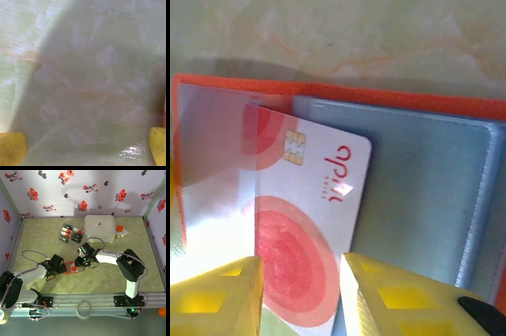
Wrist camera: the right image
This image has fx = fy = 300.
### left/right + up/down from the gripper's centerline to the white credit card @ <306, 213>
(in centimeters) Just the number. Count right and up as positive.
0.2, 0.2

